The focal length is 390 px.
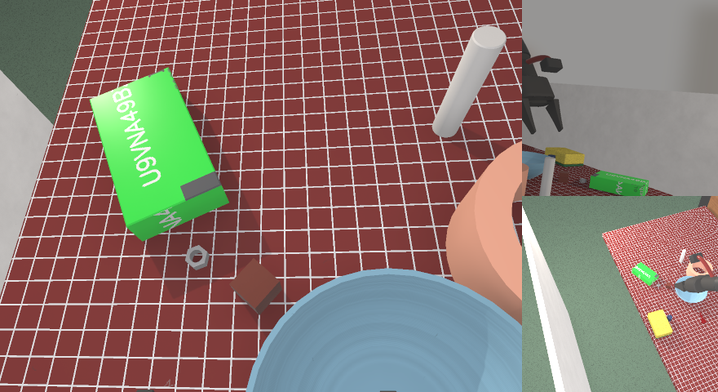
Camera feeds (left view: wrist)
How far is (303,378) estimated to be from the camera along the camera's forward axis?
203 millimetres

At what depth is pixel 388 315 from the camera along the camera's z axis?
8.22 inches

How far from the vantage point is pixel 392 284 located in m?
0.198

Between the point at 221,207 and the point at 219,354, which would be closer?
the point at 219,354

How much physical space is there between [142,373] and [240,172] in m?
0.141

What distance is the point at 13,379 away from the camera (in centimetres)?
23.3

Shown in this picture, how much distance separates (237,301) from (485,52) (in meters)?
0.193

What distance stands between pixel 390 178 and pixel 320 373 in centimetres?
13.1

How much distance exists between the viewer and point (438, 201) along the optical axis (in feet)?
0.825

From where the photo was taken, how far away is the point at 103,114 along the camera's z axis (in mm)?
283

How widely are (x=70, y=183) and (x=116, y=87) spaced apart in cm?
9.3

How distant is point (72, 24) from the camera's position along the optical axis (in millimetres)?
1539

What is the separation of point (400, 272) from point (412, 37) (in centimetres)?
21.3

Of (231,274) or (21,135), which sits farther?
(21,135)

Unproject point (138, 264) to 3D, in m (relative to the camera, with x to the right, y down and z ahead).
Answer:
(-0.080, 0.045, 0.257)

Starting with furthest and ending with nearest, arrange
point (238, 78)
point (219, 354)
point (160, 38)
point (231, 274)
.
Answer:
point (160, 38), point (238, 78), point (231, 274), point (219, 354)

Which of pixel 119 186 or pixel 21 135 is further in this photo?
pixel 21 135

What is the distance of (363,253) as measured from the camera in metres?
0.242

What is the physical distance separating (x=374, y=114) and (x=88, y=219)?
0.217 meters

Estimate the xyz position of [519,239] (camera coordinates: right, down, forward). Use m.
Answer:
(0.155, 0.026, 0.235)

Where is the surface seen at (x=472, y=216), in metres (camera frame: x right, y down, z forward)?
(0.107, 0.010, 0.199)

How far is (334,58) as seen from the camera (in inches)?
12.45

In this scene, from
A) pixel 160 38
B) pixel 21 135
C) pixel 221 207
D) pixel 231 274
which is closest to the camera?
pixel 231 274
